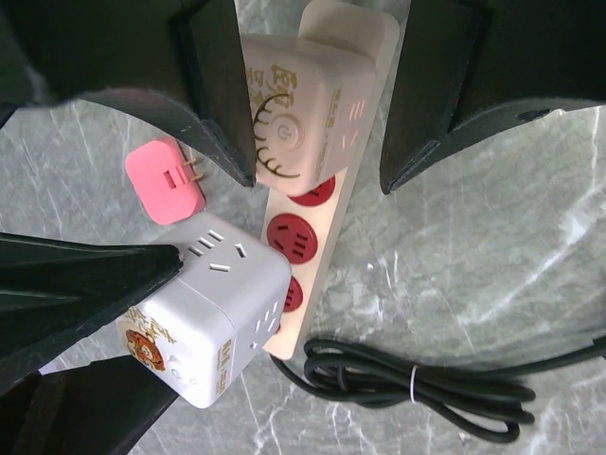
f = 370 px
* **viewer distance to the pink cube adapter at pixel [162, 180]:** 11.6 inches
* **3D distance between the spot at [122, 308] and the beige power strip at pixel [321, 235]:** 5.3 inches
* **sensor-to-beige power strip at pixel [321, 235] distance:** 9.3 inches
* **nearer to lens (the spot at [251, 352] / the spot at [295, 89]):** the spot at [295, 89]
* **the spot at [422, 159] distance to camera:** 4.2 inches
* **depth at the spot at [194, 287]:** 5.5 inches
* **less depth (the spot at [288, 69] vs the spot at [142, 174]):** the spot at [288, 69]
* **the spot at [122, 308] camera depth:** 4.9 inches
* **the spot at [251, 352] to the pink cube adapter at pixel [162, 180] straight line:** 7.2 inches
